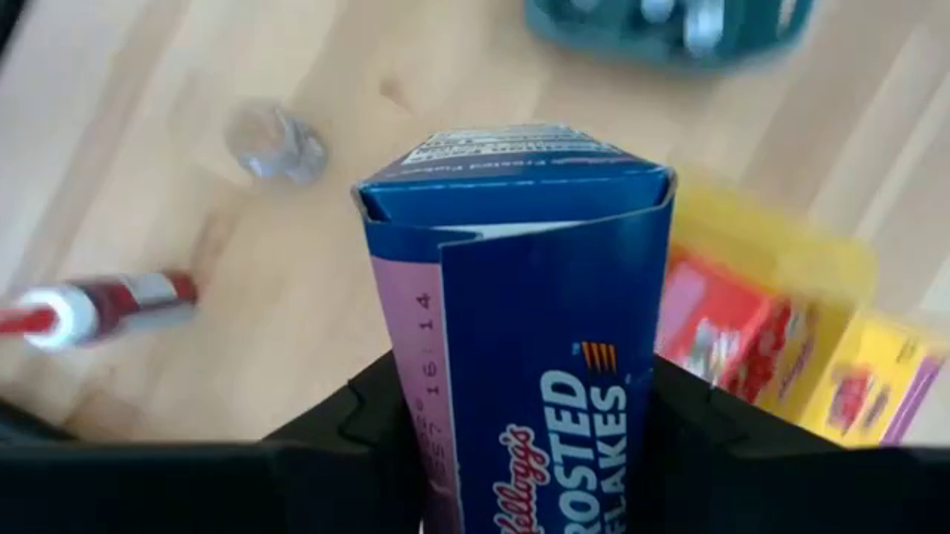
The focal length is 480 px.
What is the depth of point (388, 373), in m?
0.079
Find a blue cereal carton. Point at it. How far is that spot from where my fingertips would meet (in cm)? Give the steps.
Where the fingertips would meet: at (519, 347), depth ≈ 10.9 cm
Blue cereal carton: at (515, 214), depth ≈ 5.7 cm
Ahead = object depth − fingertip depth = 5.7 − 10.9 = -5.2 cm
Right of the fingertips ≈ -0.5 cm
Down from the fingertips ≈ -2.4 cm
Total distance = √(ahead² + right² + down²) = √((-5.2)² + (-0.5)² + (-2.4)²) = 5.7 cm
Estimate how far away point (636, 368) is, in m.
0.063
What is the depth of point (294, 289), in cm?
32.3
